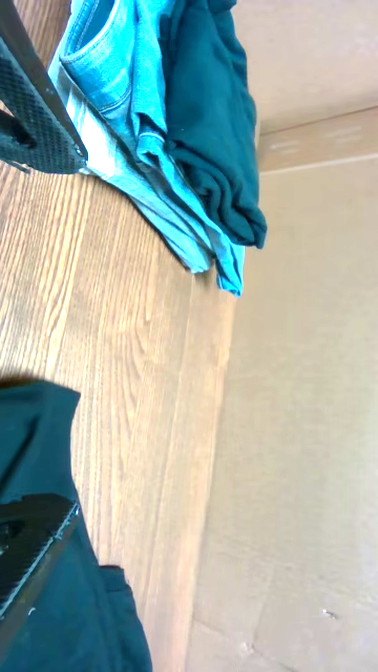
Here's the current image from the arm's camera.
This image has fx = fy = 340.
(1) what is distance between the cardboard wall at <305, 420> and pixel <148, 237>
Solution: Roughly 37.4 cm in a straight line.
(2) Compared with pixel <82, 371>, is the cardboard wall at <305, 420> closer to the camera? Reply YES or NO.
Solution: NO
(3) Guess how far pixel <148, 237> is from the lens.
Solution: 39.5 cm.
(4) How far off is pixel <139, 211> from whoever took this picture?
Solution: I'd say 37.6 cm.
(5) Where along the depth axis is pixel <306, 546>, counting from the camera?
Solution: I'd say 51.5 cm.
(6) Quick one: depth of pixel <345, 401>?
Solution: It's roughly 52.2 cm from the lens.
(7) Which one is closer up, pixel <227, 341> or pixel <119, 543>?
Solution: Pixel <119, 543> is closer.
